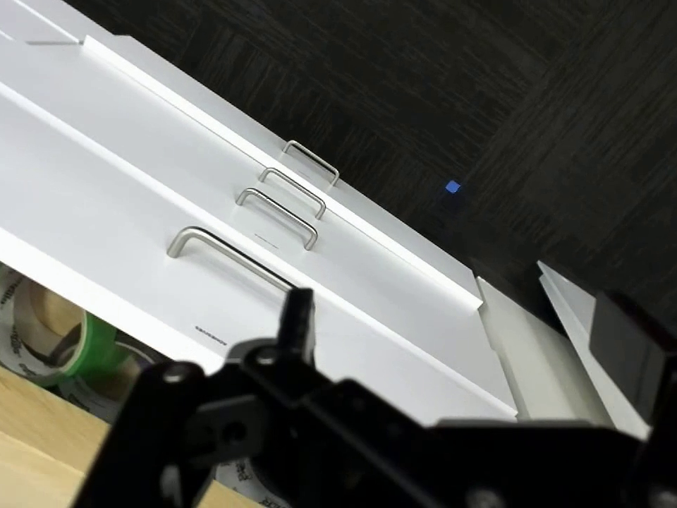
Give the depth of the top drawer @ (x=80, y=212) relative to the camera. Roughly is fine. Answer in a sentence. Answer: The estimated depth of the top drawer @ (x=80, y=212) from the camera is 0.34 m.
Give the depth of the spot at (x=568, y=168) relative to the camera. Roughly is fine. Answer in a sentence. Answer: The estimated depth of the spot at (x=568, y=168) from the camera is 1.06 m.
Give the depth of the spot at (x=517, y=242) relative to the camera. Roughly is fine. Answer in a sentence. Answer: The estimated depth of the spot at (x=517, y=242) from the camera is 1.13 m.
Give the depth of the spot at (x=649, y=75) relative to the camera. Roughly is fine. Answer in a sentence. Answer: The estimated depth of the spot at (x=649, y=75) from the camera is 0.98 m.
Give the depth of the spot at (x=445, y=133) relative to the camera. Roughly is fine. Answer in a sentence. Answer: The estimated depth of the spot at (x=445, y=133) from the camera is 1.06 m.
